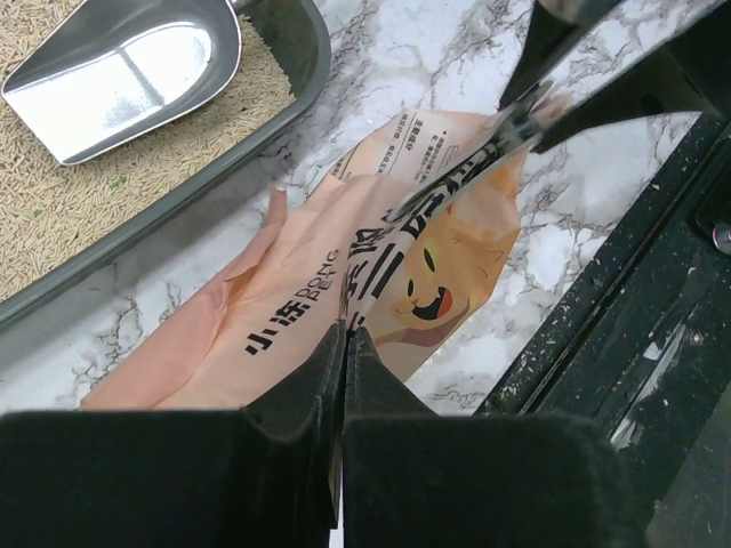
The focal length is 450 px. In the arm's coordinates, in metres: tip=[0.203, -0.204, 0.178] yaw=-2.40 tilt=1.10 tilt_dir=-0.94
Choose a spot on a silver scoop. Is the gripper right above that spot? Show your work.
Silver scoop: at (128, 65)
Going straight down, the gripper lands at: (309, 357)
Offset right in the picture ~ -0.122 m
Offset up in the picture ~ 0.177 m
Picture right, in the arm's axes = (cos(yaw), sin(yaw)) = (cos(-2.40), sin(-2.40)) = (-0.737, -0.675)
Picture up, in the arm's axes = (-sin(yaw), cos(yaw)) = (0.675, -0.737)
Move = offset right * picture right + offset up * picture up = -0.122 * (-0.737, -0.675) + 0.177 * (0.675, -0.737) = (0.209, -0.048) m
Target = tip + move = (0.203, -0.204) + (0.209, -0.048) = (0.412, -0.252) m
Distance to move = sqrt(0.209**2 + (-0.048)**2) = 0.214 m
Lined up (within 0.02 m)? 0.214 >= 0.02, so no
